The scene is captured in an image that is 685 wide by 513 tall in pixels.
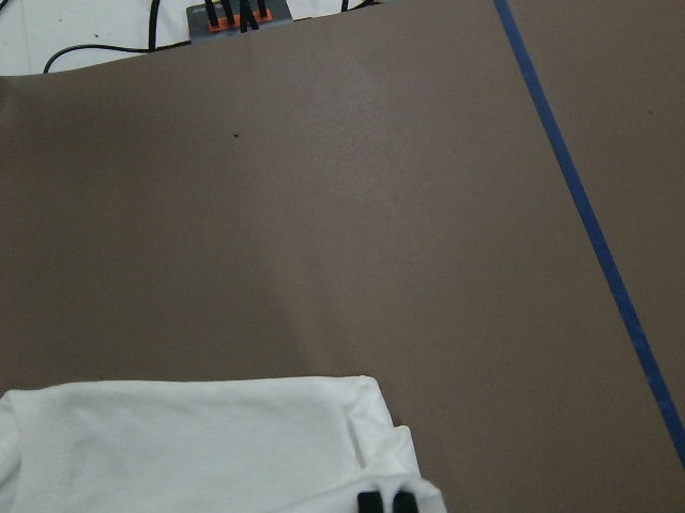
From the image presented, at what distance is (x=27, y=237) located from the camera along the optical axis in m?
0.316

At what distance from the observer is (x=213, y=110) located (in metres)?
0.345

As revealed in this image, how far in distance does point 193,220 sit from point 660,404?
0.316m

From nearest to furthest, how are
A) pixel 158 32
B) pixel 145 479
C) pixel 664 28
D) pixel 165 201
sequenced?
1. pixel 145 479
2. pixel 165 201
3. pixel 664 28
4. pixel 158 32

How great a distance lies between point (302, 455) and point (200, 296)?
0.114 meters

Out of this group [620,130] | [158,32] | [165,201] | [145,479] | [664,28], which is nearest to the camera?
[145,479]

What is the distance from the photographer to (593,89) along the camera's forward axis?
361 mm

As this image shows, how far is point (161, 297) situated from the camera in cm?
30.9

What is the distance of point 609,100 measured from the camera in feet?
1.177

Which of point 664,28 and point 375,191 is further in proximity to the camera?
point 664,28

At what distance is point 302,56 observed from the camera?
359mm

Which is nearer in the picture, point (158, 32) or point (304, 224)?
point (304, 224)

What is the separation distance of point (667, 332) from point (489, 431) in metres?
0.133

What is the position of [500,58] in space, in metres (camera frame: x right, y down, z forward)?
(0.116, -0.145, 0.365)

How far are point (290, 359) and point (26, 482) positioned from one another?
6.37 inches

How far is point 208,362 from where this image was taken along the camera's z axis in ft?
0.985

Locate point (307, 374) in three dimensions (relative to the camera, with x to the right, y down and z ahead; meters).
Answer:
(-0.022, 0.073, 0.301)

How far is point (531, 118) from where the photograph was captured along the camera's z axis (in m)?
0.353

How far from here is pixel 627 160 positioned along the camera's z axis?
347 mm

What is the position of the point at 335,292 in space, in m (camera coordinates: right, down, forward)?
(-0.005, 0.024, 0.315)

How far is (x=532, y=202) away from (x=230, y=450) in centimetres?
24.9

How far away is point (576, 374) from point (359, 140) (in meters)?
0.207

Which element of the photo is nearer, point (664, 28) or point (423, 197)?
point (423, 197)
